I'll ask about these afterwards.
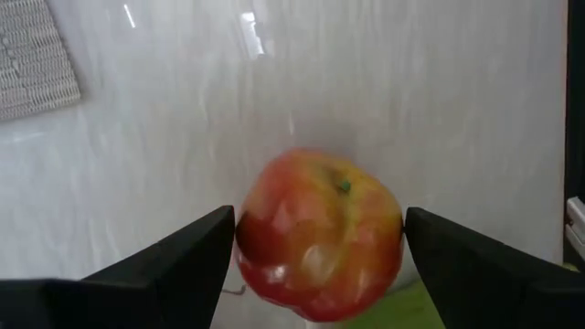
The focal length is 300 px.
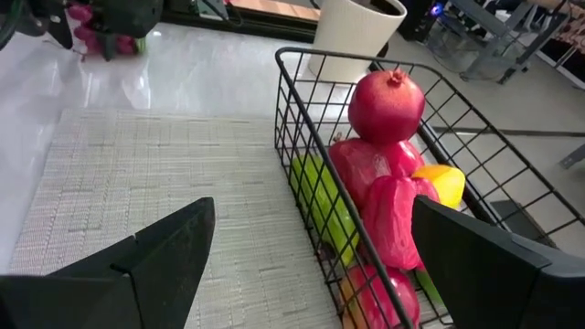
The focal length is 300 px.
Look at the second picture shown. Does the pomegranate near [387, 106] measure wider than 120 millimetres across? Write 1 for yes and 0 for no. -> 0
